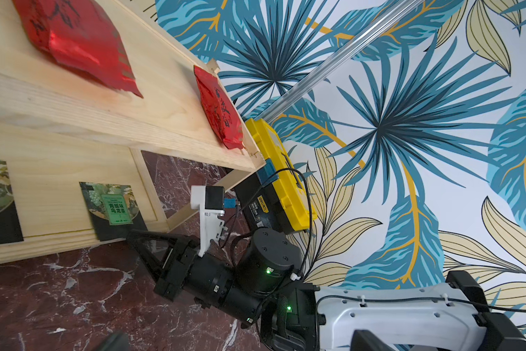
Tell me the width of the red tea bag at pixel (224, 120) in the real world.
3.7 cm
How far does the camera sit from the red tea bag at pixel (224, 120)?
27.7 cm
